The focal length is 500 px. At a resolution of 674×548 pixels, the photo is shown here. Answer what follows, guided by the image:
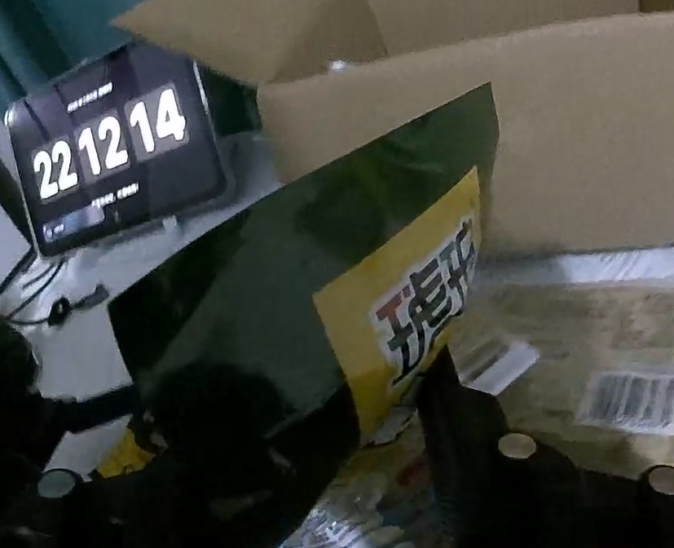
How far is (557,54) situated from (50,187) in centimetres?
48.2

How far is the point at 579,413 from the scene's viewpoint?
16.3 cm

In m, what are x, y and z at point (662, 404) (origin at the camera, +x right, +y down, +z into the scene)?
(0.112, 0.049, 0.145)

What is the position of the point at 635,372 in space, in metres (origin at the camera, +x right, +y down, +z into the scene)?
(0.109, 0.039, 0.160)

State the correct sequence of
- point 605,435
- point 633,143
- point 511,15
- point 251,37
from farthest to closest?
point 511,15
point 251,37
point 633,143
point 605,435

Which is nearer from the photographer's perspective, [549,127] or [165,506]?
[165,506]

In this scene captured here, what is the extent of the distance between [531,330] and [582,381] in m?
0.04

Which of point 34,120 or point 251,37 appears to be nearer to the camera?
point 251,37

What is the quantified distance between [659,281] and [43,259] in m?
0.55

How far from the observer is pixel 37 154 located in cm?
45.4

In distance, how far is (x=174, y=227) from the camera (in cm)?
43.6

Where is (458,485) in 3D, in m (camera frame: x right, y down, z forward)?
(0.019, 0.034, 0.073)

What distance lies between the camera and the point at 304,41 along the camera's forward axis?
311 millimetres

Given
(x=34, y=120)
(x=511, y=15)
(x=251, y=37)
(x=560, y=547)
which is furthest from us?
(x=34, y=120)

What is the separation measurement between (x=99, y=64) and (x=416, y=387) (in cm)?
46.4

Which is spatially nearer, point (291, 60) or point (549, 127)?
point (549, 127)

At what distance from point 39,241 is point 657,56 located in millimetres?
561

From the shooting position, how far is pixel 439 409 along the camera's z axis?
0.299 ft

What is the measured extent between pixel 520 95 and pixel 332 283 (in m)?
0.17

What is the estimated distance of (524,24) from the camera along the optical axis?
387 mm

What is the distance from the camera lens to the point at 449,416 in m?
0.09

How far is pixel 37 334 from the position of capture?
1.335ft

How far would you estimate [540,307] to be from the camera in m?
0.22
